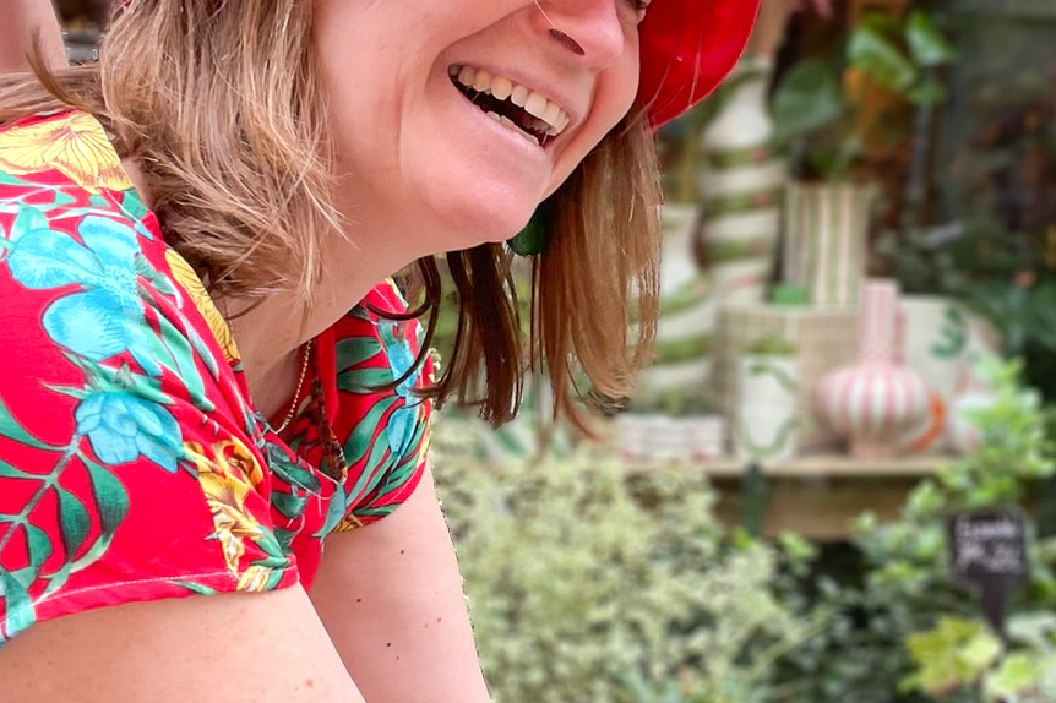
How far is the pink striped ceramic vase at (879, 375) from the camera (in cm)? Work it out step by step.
Endpoints: (862, 283), (911, 442)
Actual size ≈ 32.1 cm
Size in pixels = √((911 - 862)² + (442 - 283)²) = 166 px
Focal length ≈ 1850 px
Depth = focal length · actual size / size in pixels = 1850 · 32.1 / 166 = 357.7 cm
